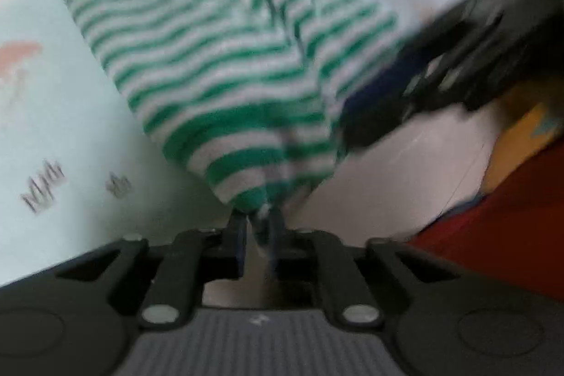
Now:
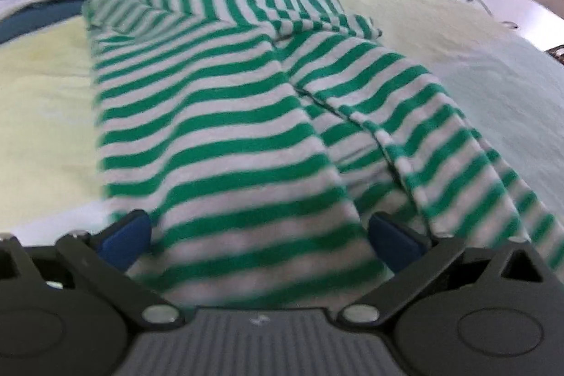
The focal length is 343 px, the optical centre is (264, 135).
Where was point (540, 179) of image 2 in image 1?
out of view
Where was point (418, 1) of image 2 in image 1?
out of view
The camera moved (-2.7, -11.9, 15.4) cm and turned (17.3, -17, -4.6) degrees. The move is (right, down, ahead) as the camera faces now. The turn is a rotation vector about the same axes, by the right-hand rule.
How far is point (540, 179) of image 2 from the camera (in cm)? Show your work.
In image 1: out of view, so can't triangulate
Depth by eye ≈ 18.8 cm
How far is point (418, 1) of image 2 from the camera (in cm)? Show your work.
In image 1: out of view, so can't triangulate
Depth by eye ≈ 39.4 cm
